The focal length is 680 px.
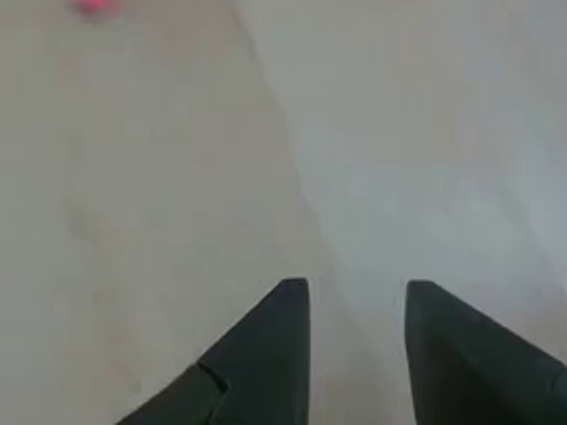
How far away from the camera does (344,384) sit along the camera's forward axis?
5.39 inches

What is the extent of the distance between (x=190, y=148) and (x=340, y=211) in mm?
37

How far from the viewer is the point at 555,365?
0.247 ft

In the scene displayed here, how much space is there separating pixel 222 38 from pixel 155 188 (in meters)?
0.040

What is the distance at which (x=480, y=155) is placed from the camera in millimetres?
148

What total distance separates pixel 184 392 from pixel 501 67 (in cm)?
11.6

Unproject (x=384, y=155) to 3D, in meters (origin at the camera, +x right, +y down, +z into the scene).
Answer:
(0.023, -0.013, 0.150)

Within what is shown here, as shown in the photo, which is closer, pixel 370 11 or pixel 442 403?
pixel 442 403

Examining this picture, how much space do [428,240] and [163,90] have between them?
0.231 ft

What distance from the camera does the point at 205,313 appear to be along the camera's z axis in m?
0.144

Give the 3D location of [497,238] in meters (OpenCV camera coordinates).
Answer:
(0.045, 0.005, 0.143)

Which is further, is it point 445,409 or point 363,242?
point 363,242

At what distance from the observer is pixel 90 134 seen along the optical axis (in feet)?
0.519

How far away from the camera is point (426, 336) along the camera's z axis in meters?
0.091

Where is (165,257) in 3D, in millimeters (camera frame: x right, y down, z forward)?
(-25, 10, 148)

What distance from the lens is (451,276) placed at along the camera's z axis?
0.141 meters

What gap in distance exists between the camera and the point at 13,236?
0.501 feet

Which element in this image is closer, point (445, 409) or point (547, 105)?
point (445, 409)

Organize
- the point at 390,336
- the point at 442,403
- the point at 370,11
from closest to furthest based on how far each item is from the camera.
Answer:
the point at 442,403 → the point at 390,336 → the point at 370,11

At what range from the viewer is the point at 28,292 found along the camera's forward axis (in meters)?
0.149

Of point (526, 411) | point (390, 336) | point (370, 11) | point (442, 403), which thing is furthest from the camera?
point (370, 11)

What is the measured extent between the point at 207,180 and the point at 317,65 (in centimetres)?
3.8

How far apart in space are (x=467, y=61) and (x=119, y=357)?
3.99 inches
